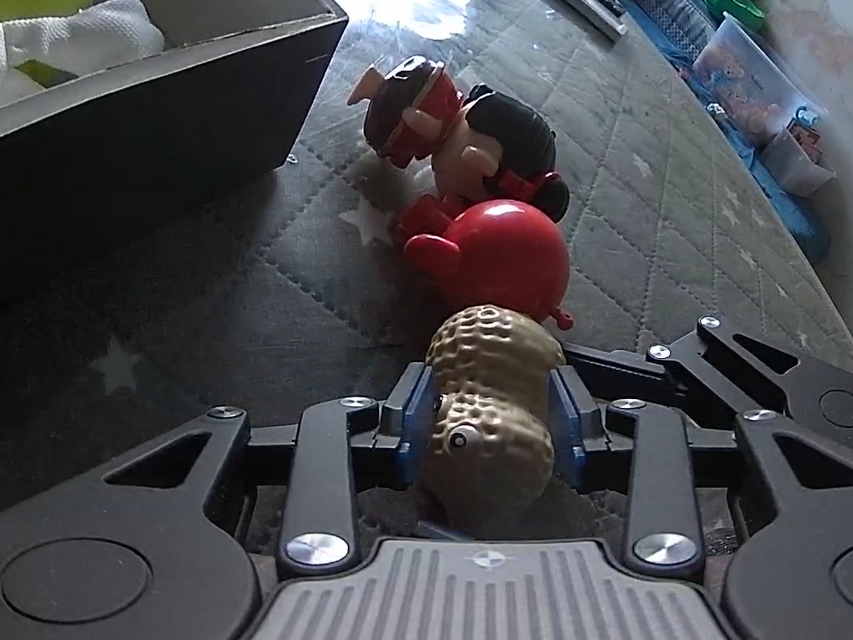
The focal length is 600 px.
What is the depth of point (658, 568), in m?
0.057
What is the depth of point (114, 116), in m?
0.117
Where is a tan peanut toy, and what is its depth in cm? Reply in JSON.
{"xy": [489, 461], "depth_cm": 14.6}
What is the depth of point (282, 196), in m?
0.219
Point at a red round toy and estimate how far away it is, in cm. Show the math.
Position in the image: (503, 254)
Edge pixels: (407, 240), (568, 270)
Apparent size = √((568 − 407)² + (270 − 240)²) = 164 px
Actual size ≈ 5.8 cm
Distance = focal length × actual size / apparent size = 600 × 5.8 / 164 = 21.2 cm
